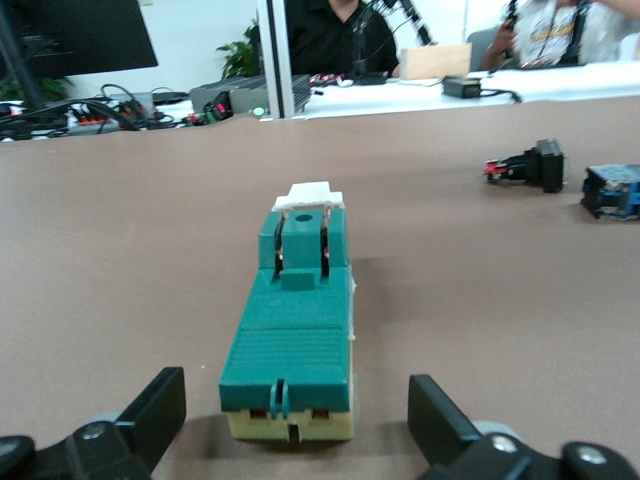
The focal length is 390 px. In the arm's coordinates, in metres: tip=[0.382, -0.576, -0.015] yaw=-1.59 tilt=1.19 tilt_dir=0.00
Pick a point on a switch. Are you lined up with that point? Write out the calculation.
Switch: pixel (292, 341)
Going straight down, the gripper lands at: (298, 390)
Gap right in the image ≈ 0.001 m
Gap up in the image ≈ -0.010 m, ignoring height (the point only appears above the landing spot because of the viewpoint)
Image right, in the arm's axes = (cos(yaw), sin(yaw)) = (cos(-1.59), sin(-1.59)) = (-0.019, -1.000)
Image up, in the arm's axes = (-sin(yaw), cos(yaw)) = (1.000, -0.019)
Move = gap right × image right + gap up × image up = 0.001 × (-0.019, -1.000) + (-0.010) × (1.000, -0.019) = (-0.010, -0.001) m
Target = tip + move = (0.382, -0.576) + (-0.010, -0.001) = (0.372, -0.577) m
Distance to move = √((-0.010)² + (-0.001)²) = 0.010 m
Lined up (within 0.02 m)? 0.010 < 0.02, so yes
